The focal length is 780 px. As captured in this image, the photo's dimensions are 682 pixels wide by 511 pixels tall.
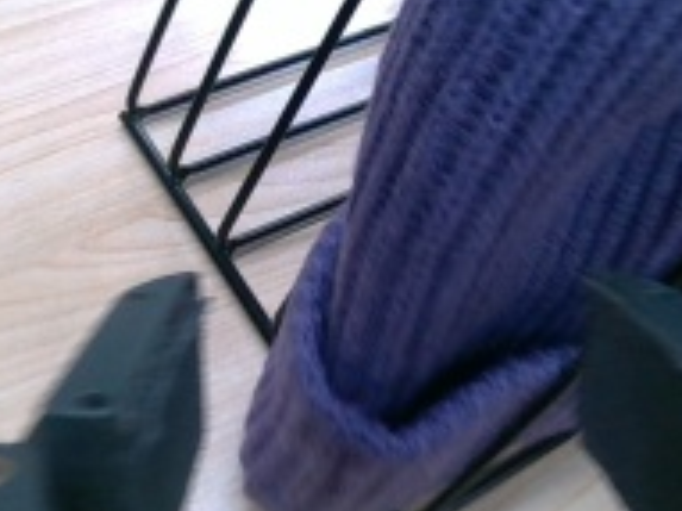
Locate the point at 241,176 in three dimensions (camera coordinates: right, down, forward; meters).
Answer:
(-0.032, -0.025, 0.246)

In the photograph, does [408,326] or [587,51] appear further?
[408,326]

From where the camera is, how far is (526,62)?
11.1 centimetres

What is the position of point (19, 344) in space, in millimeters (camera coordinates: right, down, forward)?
(-86, 24, 202)

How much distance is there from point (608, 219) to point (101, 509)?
0.10m

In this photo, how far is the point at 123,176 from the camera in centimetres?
24.0

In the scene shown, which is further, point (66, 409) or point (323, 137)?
point (323, 137)

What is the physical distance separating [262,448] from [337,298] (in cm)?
4.4

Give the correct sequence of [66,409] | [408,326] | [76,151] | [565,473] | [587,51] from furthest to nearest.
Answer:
[76,151] → [565,473] → [408,326] → [587,51] → [66,409]

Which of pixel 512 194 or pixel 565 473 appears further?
pixel 565 473

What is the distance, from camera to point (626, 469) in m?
0.09

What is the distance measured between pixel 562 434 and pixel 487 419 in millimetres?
59

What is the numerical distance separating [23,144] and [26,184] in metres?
0.02

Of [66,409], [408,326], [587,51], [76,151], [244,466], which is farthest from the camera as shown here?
[76,151]

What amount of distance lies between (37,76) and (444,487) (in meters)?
0.19

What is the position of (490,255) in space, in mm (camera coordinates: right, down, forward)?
(24, 0, 126)

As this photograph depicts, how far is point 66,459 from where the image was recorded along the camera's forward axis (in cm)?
6.9

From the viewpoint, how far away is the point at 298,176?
24.8 centimetres

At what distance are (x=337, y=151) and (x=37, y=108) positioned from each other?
0.10m

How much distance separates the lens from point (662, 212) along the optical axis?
5.37 inches

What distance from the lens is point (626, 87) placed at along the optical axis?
0.11 m

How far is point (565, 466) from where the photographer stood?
0.20 m

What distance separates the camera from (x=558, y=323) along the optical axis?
5.85 inches
